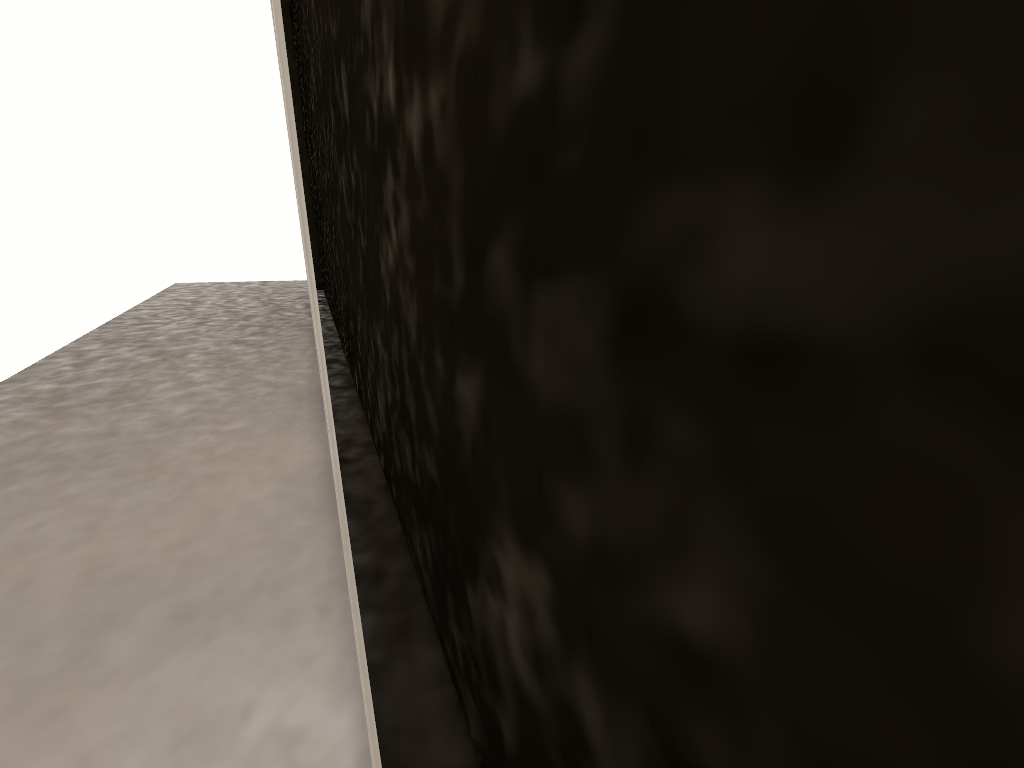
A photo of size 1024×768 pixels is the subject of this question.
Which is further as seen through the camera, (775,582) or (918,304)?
(775,582)

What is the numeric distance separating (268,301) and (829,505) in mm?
2734

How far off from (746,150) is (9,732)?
71.3cm

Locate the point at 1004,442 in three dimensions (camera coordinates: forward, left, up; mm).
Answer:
(63, -73, -9)

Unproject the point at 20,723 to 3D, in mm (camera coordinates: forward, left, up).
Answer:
(408, 468, -324)

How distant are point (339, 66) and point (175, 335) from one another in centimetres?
145.8

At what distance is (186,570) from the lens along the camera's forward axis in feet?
1.93

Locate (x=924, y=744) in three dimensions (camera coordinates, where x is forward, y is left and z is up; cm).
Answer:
(7.7, -7.4, -6.5)

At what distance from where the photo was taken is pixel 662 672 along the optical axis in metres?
0.14

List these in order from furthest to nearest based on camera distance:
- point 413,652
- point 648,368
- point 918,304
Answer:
point 413,652 → point 648,368 → point 918,304

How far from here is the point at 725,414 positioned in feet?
0.35

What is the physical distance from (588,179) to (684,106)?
42mm

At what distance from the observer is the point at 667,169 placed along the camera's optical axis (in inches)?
4.48

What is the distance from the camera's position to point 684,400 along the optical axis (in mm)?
118

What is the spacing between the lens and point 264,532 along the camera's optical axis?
0.66 metres

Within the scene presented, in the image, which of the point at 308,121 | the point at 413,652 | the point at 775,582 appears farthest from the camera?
the point at 308,121

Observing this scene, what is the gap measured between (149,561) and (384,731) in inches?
17.22

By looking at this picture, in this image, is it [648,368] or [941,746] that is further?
[648,368]

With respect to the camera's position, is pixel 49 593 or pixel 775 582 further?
pixel 49 593

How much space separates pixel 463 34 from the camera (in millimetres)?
226

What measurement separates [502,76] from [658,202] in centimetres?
12.3

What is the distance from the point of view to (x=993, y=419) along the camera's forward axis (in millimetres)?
64

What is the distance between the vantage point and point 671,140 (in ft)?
0.36
